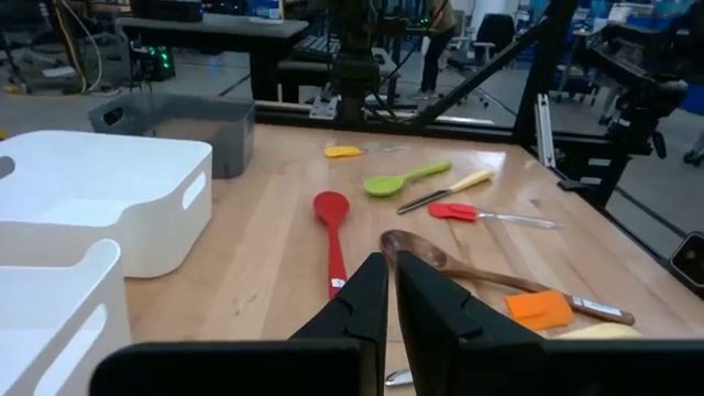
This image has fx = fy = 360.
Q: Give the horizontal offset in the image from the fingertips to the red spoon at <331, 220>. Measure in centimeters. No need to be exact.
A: 4 centimeters left
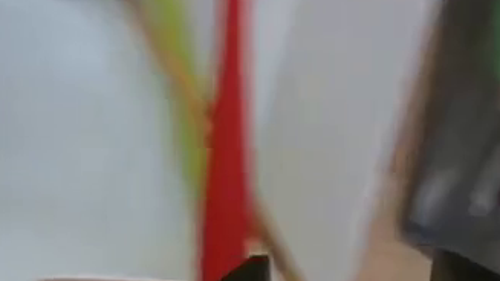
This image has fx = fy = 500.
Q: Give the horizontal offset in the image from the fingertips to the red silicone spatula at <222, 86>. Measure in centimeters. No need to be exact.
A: 4 centimeters left
